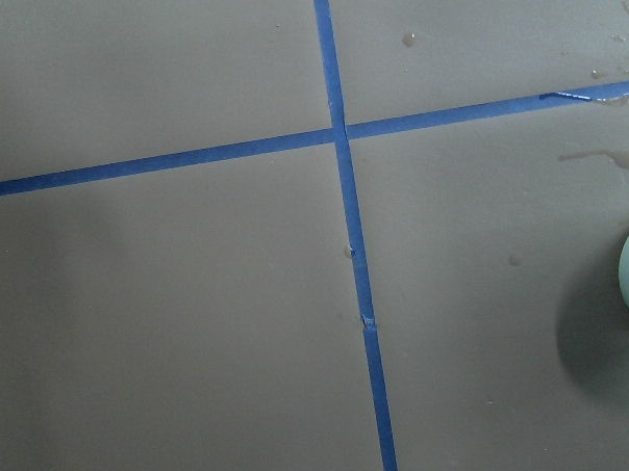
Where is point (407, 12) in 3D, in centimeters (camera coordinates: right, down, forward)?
(6.2, -14.9, 32.8)

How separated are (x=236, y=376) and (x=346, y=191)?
0.500 feet

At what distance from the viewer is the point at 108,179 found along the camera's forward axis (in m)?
0.338

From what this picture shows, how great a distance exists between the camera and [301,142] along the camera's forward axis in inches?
13.15

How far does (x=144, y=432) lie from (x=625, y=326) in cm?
34.8

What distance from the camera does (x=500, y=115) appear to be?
1.084ft

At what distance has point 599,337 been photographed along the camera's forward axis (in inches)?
13.29

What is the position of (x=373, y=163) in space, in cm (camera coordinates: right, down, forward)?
(4.0, -4.9, 33.4)

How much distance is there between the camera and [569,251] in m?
0.335

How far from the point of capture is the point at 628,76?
12.87 inches

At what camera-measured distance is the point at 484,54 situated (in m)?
0.328

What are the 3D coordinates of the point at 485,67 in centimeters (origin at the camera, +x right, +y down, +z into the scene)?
(11.5, -11.3, 32.9)

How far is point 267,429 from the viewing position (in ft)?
1.132

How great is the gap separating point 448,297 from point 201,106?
0.216 metres

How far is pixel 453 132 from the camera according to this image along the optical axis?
1.088 feet

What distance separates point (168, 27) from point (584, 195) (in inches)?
12.06

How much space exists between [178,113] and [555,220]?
26.9 centimetres

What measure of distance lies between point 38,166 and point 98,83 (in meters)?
0.072
